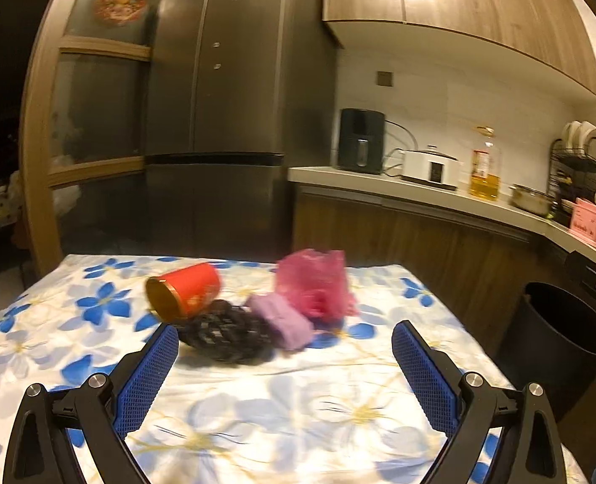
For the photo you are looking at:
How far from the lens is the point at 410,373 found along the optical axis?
0.088m

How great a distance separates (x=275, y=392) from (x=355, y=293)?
250 mm

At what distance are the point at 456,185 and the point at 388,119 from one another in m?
0.505

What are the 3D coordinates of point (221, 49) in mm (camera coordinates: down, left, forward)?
(-709, 266, 732)

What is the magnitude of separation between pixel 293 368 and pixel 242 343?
57 mm

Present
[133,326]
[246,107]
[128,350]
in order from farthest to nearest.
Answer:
1. [246,107]
2. [133,326]
3. [128,350]

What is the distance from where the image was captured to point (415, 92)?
3.635ft

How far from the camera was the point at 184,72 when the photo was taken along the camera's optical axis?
815mm

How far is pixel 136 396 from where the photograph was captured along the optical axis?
6.1 centimetres

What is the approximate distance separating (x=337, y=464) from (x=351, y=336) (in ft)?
0.537

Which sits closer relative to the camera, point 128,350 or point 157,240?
point 128,350

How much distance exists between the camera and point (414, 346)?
8.8cm

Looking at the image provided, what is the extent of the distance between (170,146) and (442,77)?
1386mm

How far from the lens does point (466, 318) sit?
2.656ft

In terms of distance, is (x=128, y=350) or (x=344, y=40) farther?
(x=344, y=40)

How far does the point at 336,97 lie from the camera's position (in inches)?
50.09

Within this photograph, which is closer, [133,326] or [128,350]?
[128,350]

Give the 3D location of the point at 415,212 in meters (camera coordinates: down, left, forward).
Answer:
(-0.101, -0.388, 0.799)

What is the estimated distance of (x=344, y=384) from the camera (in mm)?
219

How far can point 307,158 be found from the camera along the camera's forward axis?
41.35 inches

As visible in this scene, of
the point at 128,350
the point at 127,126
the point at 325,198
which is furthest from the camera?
the point at 127,126

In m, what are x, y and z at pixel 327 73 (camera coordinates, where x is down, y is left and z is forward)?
(-0.831, -0.154, 1.089)

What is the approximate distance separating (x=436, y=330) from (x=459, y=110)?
126.5cm
